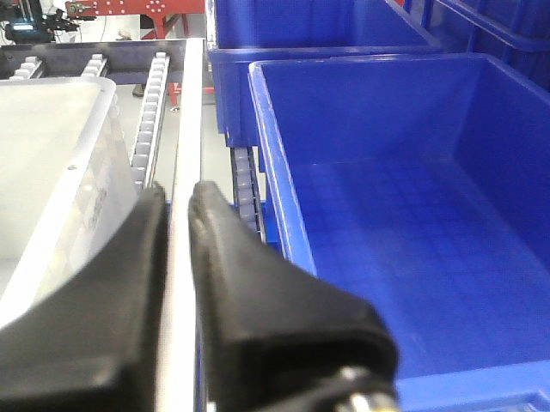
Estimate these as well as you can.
I need to know which of point (309, 209) and point (433, 270) is farther from the camera.
Point (309, 209)
Checking: how far is point (121, 255) from my camera right now?
86 mm
From the camera's point of view, which is nearer: point (149, 101) or point (241, 296)?
Point (241, 296)
What's the length of the vector from point (309, 209) to point (241, 296)?
525 mm
Is point (347, 345) nearer than 100 mm to the camera or not? Reply YES or NO.
YES
